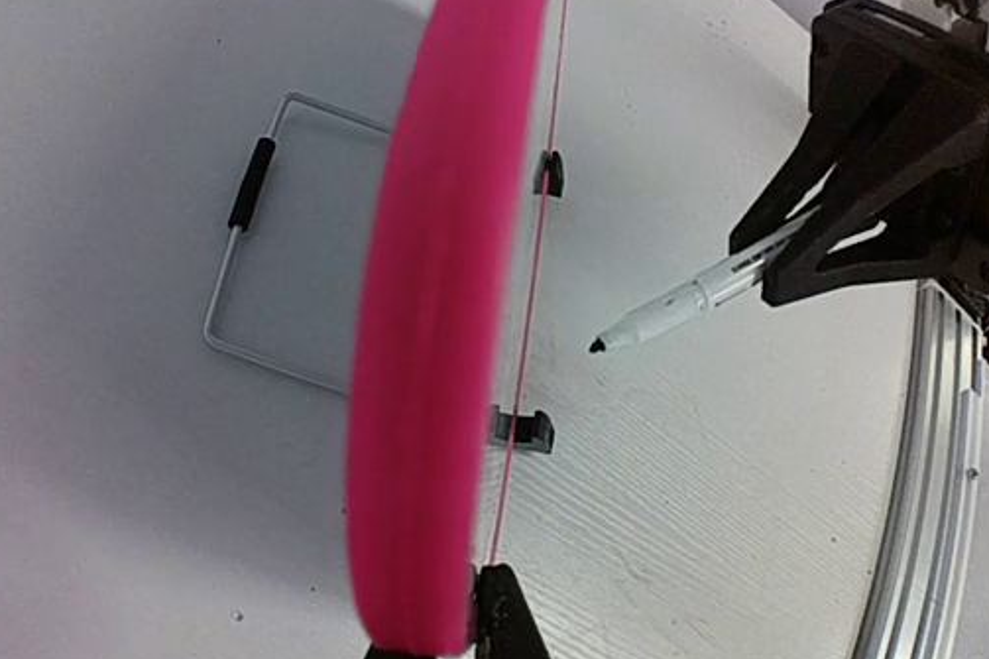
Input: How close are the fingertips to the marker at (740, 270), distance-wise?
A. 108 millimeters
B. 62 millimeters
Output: A. 108 millimeters
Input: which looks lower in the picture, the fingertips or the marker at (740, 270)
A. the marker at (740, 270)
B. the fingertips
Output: B. the fingertips
